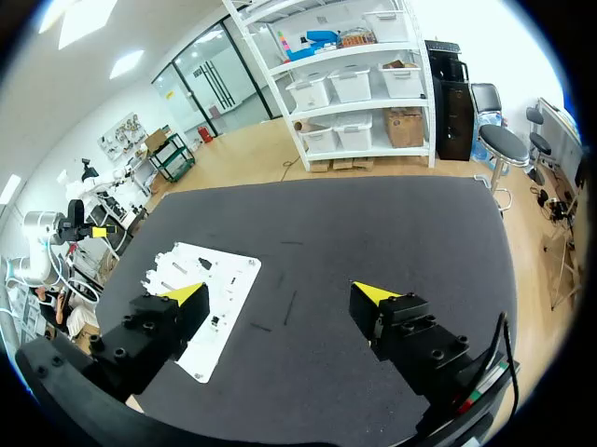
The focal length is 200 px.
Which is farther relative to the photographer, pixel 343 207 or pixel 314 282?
pixel 343 207

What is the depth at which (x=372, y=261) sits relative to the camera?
280mm

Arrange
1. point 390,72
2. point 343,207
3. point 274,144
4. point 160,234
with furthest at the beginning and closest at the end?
point 274,144
point 390,72
point 160,234
point 343,207

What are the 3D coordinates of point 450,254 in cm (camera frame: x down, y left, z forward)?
(5.7, -25.1, 22.5)

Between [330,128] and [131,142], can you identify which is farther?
[131,142]

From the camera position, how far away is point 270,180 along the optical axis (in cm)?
178.0

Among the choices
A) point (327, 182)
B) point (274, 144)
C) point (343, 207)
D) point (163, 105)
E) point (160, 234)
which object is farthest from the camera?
point (163, 105)

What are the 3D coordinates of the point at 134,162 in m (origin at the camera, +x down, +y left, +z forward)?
(-0.986, 2.719, 2.635)

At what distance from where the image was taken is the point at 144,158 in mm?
2664

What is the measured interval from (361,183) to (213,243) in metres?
0.36

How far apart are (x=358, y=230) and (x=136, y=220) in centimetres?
286.9

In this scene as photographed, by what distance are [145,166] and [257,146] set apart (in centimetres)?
226.3

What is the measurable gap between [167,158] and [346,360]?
3.45 m

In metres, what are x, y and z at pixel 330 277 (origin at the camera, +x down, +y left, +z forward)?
(0.093, -0.066, 0.290)

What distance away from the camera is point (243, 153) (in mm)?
2444

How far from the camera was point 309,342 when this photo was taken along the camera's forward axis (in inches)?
9.24

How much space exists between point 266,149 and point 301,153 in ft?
2.65

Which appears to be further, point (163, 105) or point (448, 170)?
point (163, 105)

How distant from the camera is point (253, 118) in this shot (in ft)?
10.28

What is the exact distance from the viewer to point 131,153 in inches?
101.32

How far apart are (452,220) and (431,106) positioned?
1.11m

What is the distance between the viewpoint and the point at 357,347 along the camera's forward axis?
0.20 m

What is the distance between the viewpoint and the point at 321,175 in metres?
1.59
